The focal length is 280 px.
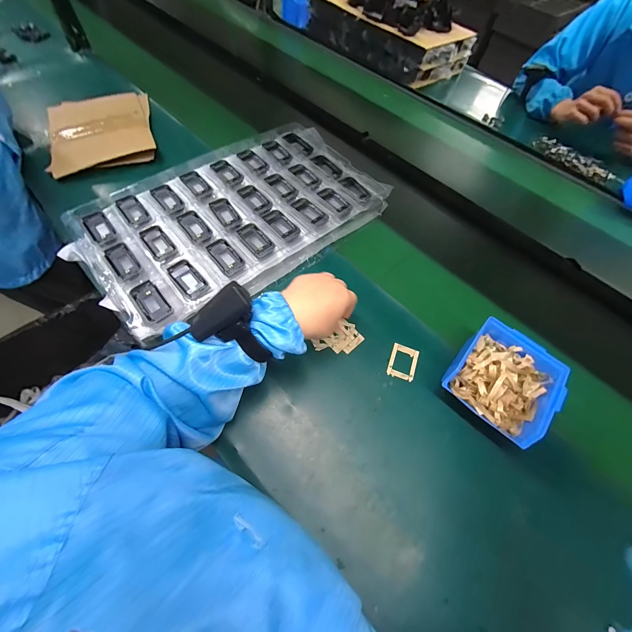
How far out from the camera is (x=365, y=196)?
0.56 m

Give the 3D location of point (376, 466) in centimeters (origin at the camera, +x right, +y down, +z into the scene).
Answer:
(7.9, 19.6, 36.9)

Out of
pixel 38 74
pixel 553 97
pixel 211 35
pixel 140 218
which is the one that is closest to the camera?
pixel 140 218

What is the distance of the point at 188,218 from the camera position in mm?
497

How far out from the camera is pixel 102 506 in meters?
0.18

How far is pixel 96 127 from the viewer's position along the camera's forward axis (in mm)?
643

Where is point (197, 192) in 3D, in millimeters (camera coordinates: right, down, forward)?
(-221, -230, 528)

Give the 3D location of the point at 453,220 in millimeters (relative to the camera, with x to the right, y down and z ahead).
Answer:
(369, -256, 759)

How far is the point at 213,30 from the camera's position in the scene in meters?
1.24

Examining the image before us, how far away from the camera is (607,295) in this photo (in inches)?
20.34

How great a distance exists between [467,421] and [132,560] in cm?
40.5

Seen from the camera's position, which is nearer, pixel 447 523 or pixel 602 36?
pixel 447 523

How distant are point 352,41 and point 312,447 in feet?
3.88

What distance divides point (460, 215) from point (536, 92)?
50.4cm

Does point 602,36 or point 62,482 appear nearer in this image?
point 62,482

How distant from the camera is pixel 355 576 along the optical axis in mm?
315

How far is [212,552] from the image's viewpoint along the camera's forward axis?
206 mm

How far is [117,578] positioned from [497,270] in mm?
843

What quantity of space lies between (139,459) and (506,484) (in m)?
0.44

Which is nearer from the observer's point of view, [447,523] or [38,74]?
[447,523]

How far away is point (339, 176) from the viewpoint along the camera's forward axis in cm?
58.1

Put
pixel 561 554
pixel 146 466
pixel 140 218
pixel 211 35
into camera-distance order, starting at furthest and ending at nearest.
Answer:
pixel 211 35 → pixel 140 218 → pixel 561 554 → pixel 146 466

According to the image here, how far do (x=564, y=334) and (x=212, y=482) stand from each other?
712mm
